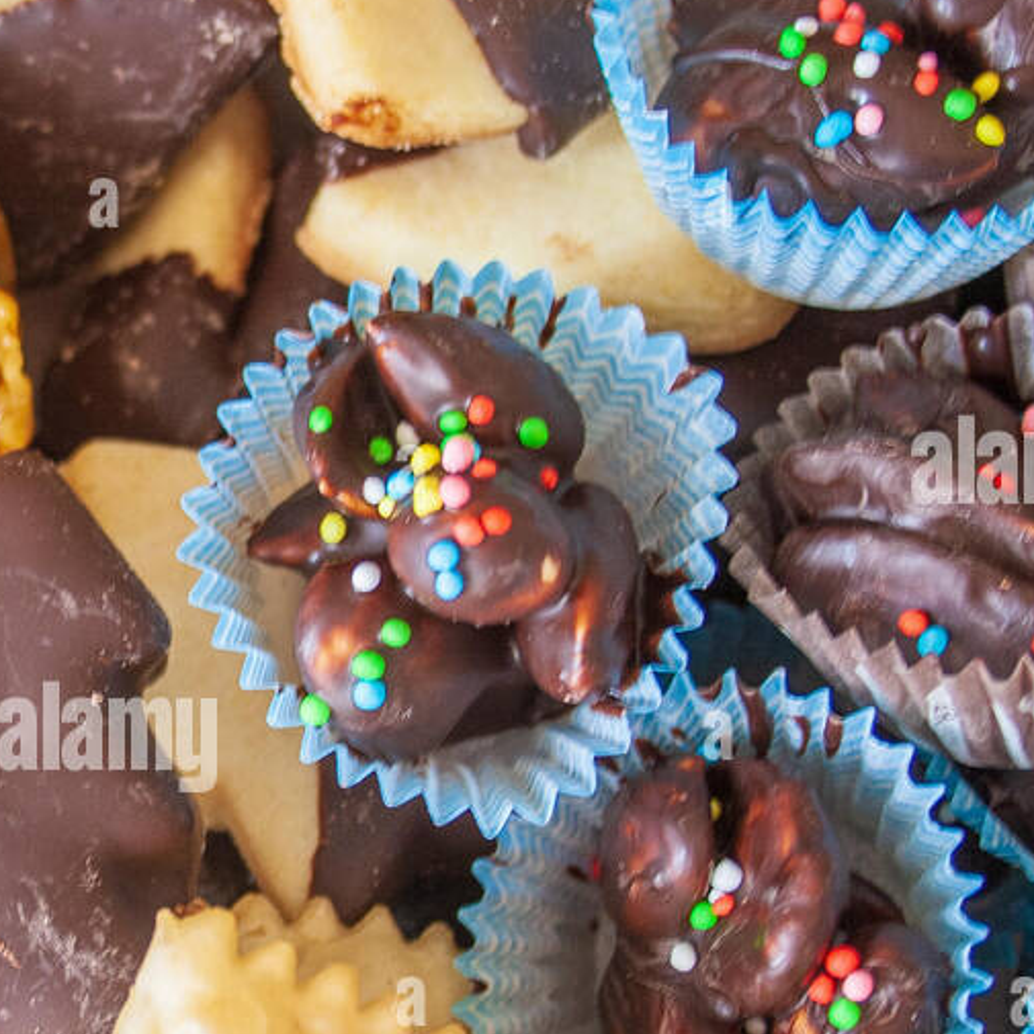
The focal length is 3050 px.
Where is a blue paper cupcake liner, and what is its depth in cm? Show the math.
Pixel: (623, 455)
Edge pixels: (250, 688), (688, 365)
Span in pixels = √((688 − 250)² + (688 − 365)²) = 544 px
True span ≈ 4.4 cm
Depth = focal length × true span ÷ span in pixels = 3050 × 4.4 ÷ 544 = 24.7 cm
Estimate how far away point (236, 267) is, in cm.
27.1
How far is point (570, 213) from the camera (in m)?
0.260
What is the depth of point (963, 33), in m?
0.236
